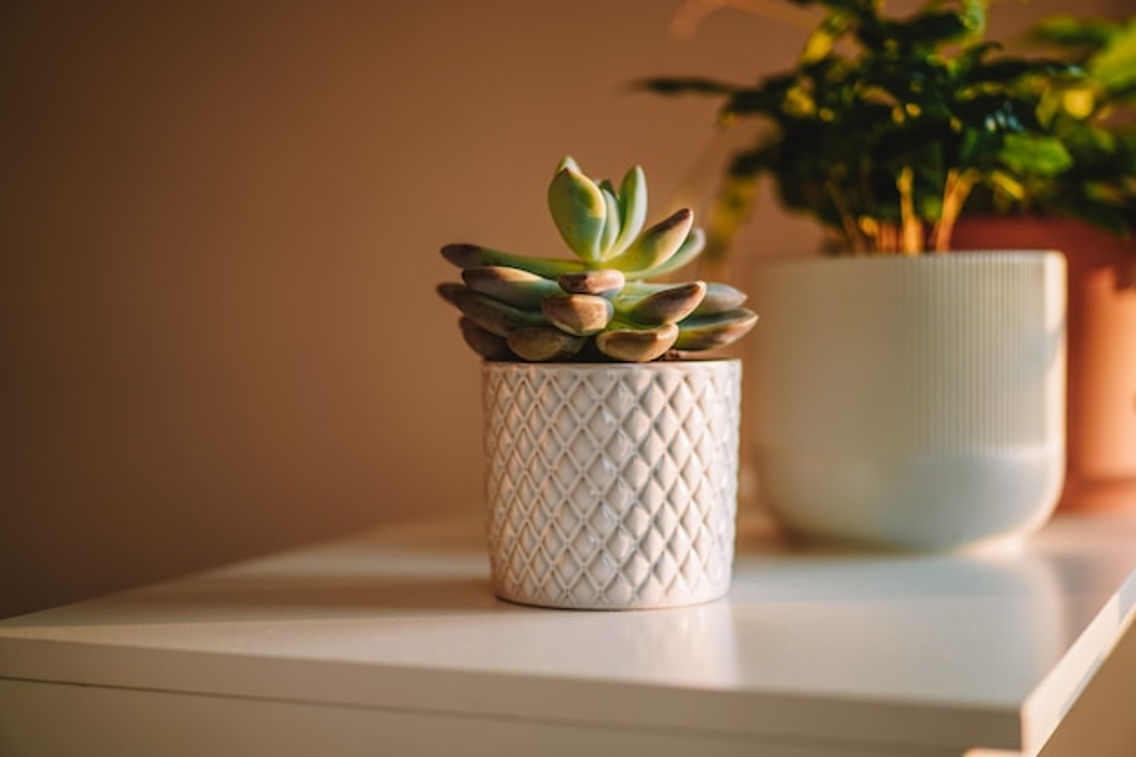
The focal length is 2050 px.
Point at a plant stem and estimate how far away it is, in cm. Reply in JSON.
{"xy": [951, 206], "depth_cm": 84.4}
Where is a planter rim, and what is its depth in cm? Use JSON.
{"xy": [608, 365], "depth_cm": 63.7}
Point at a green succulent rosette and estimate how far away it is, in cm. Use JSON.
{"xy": [594, 282], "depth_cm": 62.0}
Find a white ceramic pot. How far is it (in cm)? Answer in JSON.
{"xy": [911, 394], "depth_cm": 75.6}
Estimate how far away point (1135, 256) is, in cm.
86.7
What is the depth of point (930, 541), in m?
0.758
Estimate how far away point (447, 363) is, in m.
1.147
